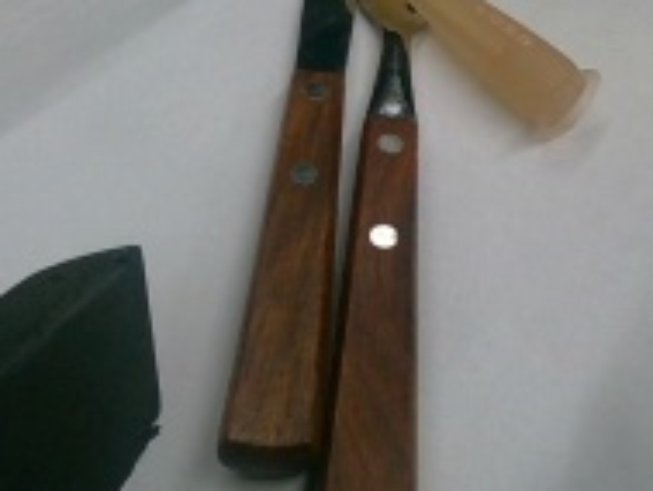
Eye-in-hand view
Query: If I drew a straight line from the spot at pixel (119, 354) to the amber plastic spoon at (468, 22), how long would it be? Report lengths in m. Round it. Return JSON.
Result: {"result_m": 0.15}
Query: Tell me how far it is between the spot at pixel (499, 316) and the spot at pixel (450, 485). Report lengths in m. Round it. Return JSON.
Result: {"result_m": 0.04}
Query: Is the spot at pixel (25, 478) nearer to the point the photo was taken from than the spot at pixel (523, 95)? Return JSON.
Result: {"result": true}
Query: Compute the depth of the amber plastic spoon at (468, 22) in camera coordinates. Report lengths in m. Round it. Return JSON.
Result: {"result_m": 0.19}
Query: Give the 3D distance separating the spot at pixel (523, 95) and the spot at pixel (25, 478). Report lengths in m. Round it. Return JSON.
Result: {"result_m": 0.15}
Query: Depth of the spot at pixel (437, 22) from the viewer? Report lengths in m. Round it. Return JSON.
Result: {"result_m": 0.20}
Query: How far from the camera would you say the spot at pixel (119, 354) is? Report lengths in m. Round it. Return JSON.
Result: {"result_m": 0.08}
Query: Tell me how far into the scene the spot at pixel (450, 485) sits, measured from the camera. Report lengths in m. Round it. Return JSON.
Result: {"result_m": 0.13}
